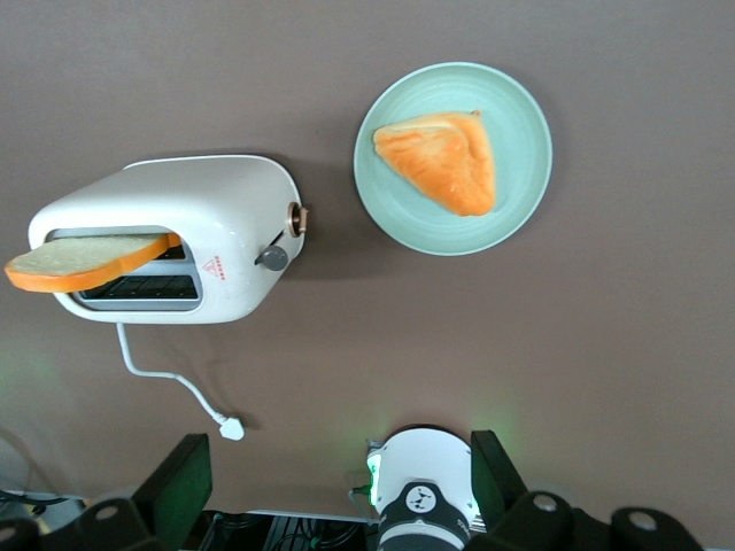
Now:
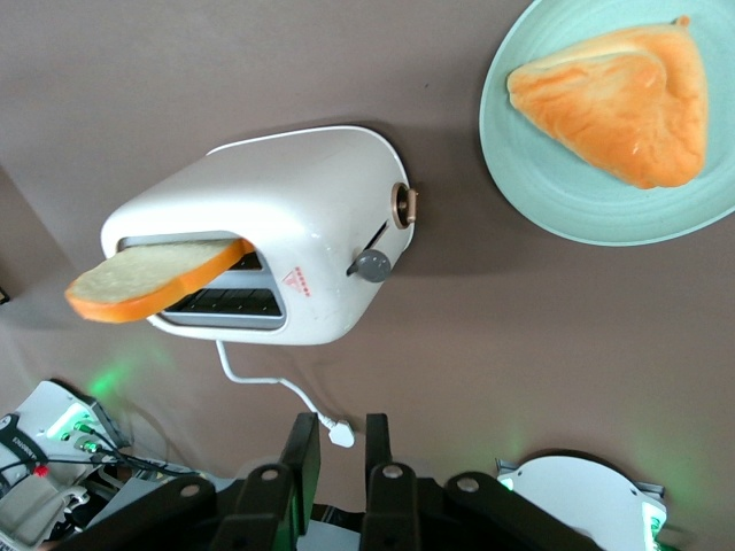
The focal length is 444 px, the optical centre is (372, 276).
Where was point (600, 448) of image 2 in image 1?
[445, 419]
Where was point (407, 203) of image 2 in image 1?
[299, 218]
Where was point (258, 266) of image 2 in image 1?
[182, 256]
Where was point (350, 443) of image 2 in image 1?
[240, 436]
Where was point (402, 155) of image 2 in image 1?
[296, 181]
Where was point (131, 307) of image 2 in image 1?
[76, 279]
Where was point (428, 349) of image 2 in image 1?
[312, 343]
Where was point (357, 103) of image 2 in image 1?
[263, 139]
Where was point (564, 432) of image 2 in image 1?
[419, 408]
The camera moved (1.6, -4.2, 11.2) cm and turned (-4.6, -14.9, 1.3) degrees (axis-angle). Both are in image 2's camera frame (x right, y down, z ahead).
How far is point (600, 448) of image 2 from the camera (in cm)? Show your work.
Match in image 1: (445, 419)
Lens distortion: small
Without the rotation = (445, 419) rotated by (4.6, 14.9, -1.3) degrees = (572, 387)
Shift in y = 387 − 448 = -61 px
Pixels from centre = 387 − 276 = 111 px
Depth = (focal length × move down − pixels from centre × move ahead) / shift = (444 × (-4.2) − 111 × 11.2) / (-61) = (-1864.8 − 1243.2) / (-61) = -3108 / (-61) = 51.0 cm
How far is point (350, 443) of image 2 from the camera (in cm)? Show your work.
Match in image 1: (240, 436)
Lens distortion: small
Without the rotation = (240, 436) rotated by (4.6, 14.9, -1.3) degrees = (364, 393)
Shift in y = 393 − 443 = -50 px
Pixels from centre = 393 − 276 = 117 px
Depth = (focal length × move down − pixels from centre × move ahead) / shift = (444 × (-4.2) − 117 × 11.2) / (-50) = (-1864.8 − 1310.4) / (-50) = -3175.2 / (-50) = 63.5 cm
